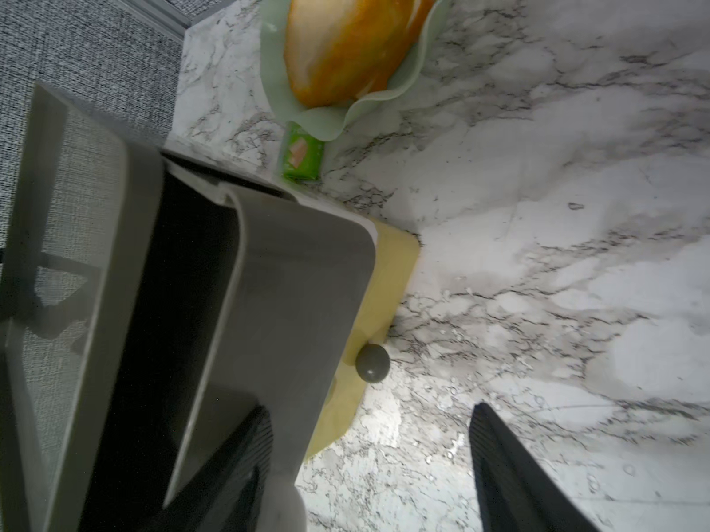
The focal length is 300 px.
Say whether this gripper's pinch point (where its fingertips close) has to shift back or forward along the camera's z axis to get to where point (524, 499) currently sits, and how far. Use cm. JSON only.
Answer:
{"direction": "back", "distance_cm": 3.2}

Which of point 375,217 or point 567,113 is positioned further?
point 375,217

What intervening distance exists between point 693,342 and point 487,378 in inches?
4.57

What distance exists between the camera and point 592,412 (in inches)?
7.38

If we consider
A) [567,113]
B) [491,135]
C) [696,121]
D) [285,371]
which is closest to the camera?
[285,371]

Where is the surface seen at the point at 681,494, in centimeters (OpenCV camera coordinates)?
(18.2, 11.8, 16.3)

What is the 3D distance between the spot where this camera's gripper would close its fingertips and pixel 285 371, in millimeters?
31

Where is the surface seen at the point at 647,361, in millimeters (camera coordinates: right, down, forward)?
(175, 53, 174)

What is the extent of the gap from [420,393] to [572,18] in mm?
290

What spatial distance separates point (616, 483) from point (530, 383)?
65mm

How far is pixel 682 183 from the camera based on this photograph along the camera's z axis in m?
0.17

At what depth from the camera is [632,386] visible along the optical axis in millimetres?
177

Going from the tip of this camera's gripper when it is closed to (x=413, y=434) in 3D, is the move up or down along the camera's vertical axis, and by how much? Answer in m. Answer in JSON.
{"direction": "down", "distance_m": 0.086}

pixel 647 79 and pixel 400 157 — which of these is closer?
pixel 647 79

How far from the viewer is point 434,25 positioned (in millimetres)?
220

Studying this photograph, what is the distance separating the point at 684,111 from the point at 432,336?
0.689 ft

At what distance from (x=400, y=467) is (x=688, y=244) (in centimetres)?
25.1

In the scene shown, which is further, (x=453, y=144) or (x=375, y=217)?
(x=375, y=217)

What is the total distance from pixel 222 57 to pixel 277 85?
277 millimetres

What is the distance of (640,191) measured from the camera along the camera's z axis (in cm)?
17.9

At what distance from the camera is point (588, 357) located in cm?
19.0

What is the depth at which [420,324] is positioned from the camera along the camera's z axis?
0.26 metres

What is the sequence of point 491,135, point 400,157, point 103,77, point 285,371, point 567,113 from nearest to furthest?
1. point 285,371
2. point 567,113
3. point 491,135
4. point 400,157
5. point 103,77

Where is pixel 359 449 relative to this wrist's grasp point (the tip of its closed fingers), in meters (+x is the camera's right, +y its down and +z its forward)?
(0.001, 0.113, 0.189)

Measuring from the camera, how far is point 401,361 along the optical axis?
26.6cm

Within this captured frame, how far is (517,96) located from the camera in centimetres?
22.3

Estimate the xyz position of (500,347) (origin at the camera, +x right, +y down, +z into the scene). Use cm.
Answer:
(10.9, 5.7, 22.1)
